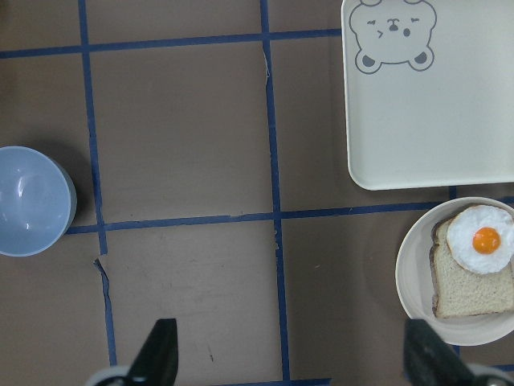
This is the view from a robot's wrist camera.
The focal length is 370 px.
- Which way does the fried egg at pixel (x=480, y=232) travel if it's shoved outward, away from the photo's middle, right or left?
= right
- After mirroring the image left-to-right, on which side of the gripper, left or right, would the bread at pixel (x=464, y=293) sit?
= left
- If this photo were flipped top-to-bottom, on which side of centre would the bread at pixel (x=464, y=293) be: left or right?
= right
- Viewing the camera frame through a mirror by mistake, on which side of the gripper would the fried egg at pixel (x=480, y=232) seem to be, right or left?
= left
